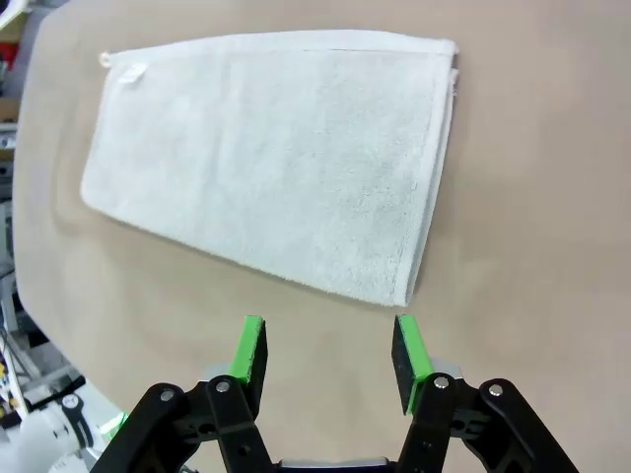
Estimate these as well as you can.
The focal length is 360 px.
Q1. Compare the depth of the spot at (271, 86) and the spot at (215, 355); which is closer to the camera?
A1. spot at (271, 86)

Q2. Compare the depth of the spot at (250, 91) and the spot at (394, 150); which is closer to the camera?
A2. spot at (394, 150)

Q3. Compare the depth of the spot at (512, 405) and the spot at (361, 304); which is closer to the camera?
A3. spot at (512, 405)

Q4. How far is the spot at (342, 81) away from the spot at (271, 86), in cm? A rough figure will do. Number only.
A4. 6

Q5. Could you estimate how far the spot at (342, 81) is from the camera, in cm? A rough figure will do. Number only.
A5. 22

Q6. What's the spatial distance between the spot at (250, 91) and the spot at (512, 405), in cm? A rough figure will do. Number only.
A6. 26

